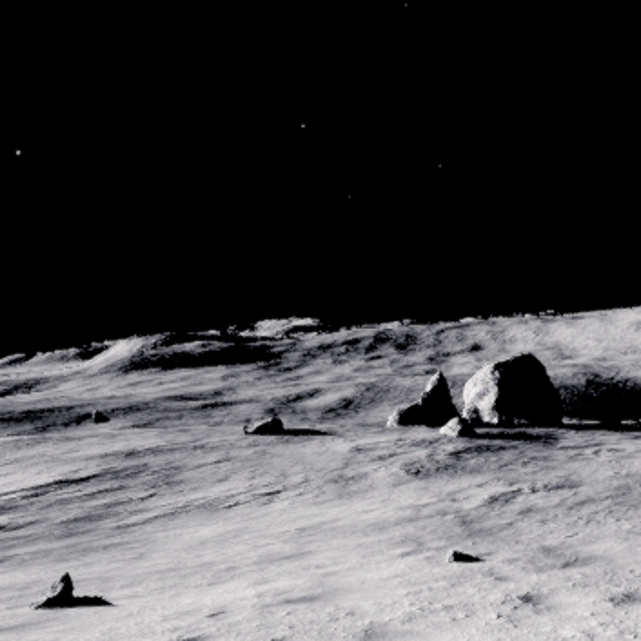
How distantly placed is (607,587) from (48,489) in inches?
1082

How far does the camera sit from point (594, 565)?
8.81 m

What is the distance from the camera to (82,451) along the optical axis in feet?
139

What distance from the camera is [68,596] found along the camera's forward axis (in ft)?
31.5

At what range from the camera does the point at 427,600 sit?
25.1ft

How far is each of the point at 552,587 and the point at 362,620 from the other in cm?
263

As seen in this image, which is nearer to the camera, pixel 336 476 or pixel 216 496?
pixel 216 496

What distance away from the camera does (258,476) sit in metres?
27.3

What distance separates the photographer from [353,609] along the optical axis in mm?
7541

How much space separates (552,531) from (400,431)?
31773 mm

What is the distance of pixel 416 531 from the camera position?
14.3m

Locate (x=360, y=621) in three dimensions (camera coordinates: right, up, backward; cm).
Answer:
(46, -359, -686)

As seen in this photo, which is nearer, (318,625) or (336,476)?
(318,625)

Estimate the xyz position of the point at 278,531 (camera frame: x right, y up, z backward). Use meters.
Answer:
(-1.20, -5.99, -16.19)

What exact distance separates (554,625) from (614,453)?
78.5 feet

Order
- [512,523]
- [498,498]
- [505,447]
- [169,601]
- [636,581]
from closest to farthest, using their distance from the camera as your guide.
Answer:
[636,581] → [169,601] → [512,523] → [498,498] → [505,447]

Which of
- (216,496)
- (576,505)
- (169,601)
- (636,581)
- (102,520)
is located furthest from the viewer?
(216,496)

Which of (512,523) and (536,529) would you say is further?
(512,523)

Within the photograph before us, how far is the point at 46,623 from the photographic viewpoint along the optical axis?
811 cm

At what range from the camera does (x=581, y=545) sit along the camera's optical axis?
1077cm

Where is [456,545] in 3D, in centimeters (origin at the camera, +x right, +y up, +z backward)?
(281, -476, -1220)

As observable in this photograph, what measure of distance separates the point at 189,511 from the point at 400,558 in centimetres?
1183

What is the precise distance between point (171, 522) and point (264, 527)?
13.4 ft
